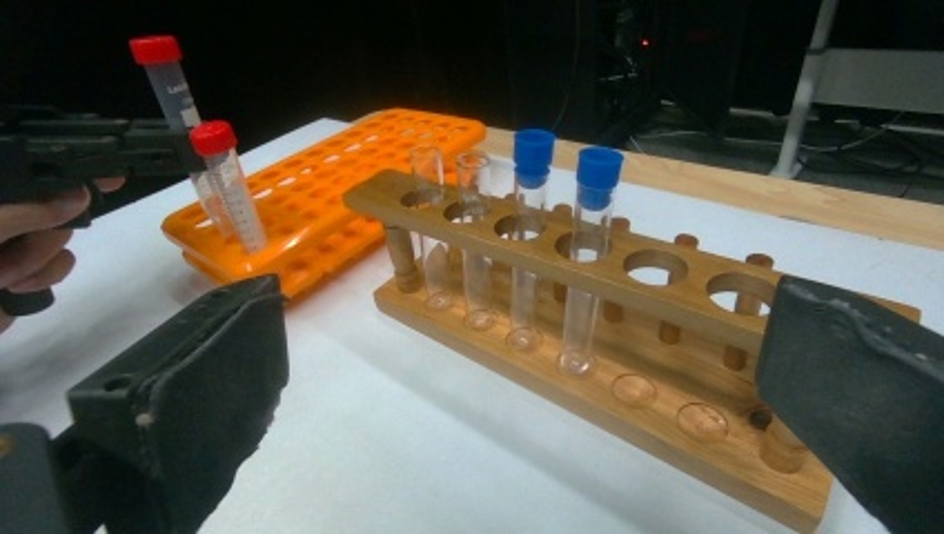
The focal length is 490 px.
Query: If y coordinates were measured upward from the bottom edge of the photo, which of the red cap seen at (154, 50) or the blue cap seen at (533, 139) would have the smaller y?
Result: the blue cap
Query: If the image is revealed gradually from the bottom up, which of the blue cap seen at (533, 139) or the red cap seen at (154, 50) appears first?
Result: the blue cap
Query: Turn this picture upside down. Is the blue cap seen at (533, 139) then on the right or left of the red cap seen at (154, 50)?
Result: left
